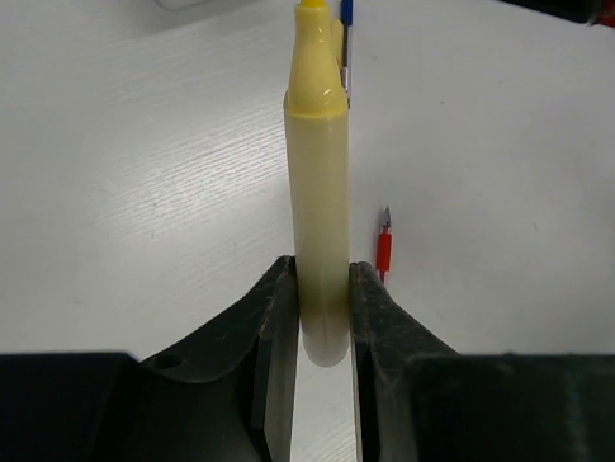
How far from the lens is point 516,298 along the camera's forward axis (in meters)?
0.423

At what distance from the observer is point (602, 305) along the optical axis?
0.453m

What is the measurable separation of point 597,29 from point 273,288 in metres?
0.621

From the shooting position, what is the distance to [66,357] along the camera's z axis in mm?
37

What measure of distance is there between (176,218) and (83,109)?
98 mm

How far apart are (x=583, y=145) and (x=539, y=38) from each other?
0.128 m

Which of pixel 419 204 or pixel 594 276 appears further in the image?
pixel 594 276

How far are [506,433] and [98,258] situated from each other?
0.330 meters

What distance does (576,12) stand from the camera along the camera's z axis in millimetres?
219

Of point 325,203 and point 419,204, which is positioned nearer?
point 325,203

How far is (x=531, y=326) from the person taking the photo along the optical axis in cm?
42.1

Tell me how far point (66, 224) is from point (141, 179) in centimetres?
5.4

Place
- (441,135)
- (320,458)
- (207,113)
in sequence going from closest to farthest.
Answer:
(320,458) → (207,113) → (441,135)

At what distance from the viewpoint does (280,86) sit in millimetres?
401

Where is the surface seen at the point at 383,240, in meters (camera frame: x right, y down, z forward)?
(0.060, 0.007, 0.388)

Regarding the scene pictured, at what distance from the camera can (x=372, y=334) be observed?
0.088 meters

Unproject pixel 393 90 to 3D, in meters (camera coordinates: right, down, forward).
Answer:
(0.077, -0.126, 0.437)

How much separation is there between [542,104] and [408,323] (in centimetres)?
48.4

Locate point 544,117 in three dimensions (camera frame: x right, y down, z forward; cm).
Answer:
(24.5, -11.7, 49.0)

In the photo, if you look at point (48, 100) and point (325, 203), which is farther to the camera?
point (48, 100)

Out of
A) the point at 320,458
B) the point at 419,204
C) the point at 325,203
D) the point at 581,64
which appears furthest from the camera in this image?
the point at 581,64

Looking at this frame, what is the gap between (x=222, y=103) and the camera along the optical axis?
381 mm

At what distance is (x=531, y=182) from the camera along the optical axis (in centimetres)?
46.3
